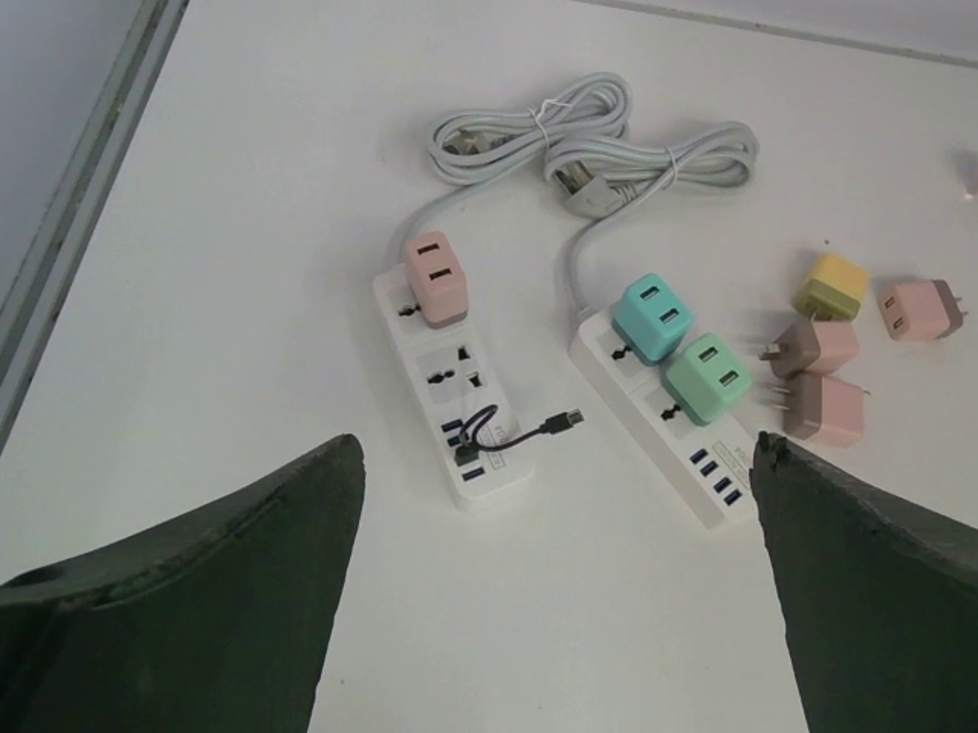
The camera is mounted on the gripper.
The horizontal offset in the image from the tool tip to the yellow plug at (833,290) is 19.7 cm right.
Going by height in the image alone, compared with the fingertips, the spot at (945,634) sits lower.
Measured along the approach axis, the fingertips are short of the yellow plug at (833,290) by 26.2 cm.
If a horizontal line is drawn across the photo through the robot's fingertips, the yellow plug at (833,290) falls above it.
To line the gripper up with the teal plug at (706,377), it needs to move 8.3 cm right.
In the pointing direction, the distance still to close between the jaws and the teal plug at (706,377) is 15.1 cm.
